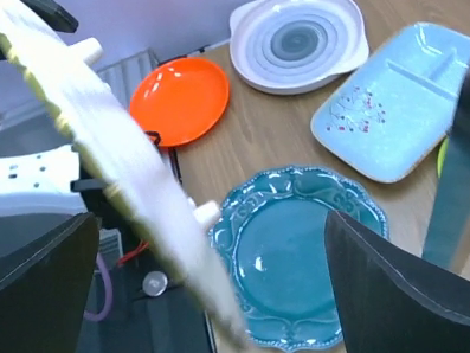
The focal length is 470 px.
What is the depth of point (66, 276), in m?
0.120
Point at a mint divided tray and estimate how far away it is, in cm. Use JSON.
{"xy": [388, 114], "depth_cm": 55.5}
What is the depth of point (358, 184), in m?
0.507
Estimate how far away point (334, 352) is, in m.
0.453
